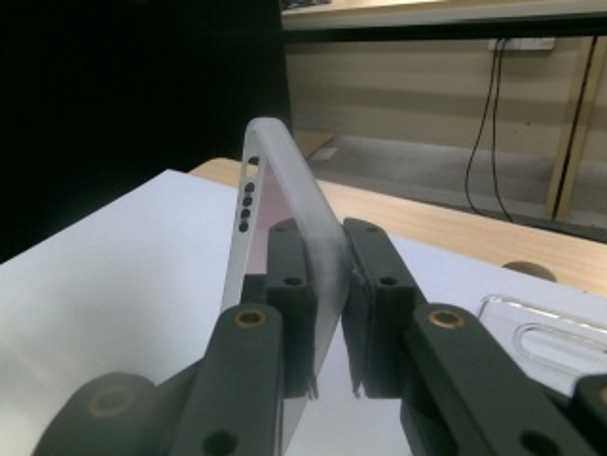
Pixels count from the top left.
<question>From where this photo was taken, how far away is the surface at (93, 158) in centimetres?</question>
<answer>108.2</answer>
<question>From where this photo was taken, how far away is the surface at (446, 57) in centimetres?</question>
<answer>136.2</answer>
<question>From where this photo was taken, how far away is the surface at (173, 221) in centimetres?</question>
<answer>54.7</answer>
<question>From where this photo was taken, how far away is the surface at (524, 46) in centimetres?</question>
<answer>122.5</answer>
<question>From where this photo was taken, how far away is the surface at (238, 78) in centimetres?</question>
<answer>135.8</answer>
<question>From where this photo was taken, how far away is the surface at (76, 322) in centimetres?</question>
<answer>41.3</answer>
